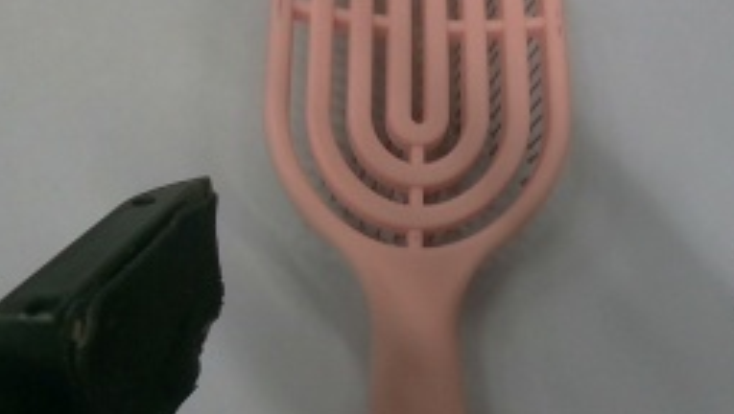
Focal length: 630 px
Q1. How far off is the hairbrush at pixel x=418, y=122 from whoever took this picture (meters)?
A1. 0.15 m

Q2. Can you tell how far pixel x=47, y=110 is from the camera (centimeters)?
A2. 18 cm

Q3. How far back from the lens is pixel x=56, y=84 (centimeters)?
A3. 18 cm

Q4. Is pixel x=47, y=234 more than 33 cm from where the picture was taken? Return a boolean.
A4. False

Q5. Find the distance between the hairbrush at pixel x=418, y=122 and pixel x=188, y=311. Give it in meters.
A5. 0.08 m

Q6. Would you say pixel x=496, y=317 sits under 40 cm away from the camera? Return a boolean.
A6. True

